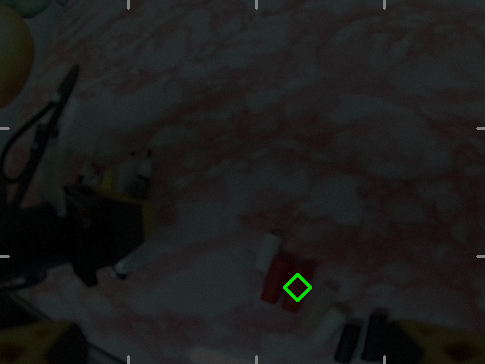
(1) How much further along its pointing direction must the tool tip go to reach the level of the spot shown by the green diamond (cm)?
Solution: 13.3 cm
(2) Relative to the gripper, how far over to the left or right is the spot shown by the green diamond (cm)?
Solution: right: 4.7 cm
